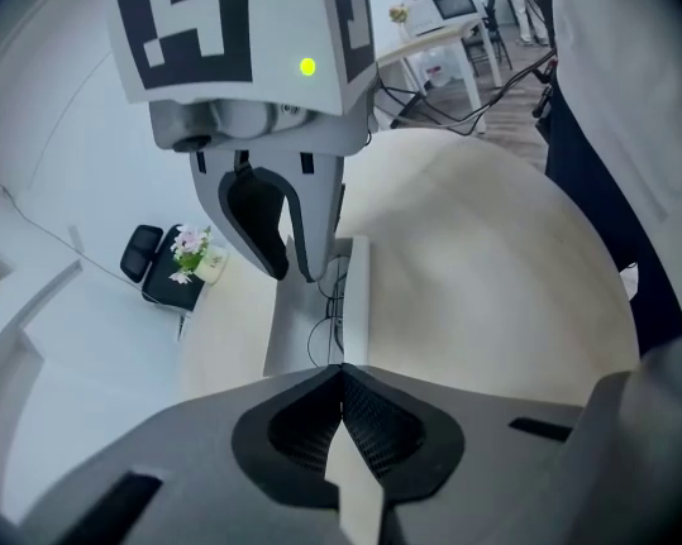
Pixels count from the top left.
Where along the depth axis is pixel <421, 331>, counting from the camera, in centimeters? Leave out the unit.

14.8

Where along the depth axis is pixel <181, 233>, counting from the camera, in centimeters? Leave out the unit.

47.5

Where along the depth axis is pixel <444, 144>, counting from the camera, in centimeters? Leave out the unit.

22.5

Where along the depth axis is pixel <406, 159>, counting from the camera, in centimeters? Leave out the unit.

25.7

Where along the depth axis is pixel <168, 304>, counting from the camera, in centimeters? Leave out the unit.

93.8

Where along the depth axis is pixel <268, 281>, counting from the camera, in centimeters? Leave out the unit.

34.1

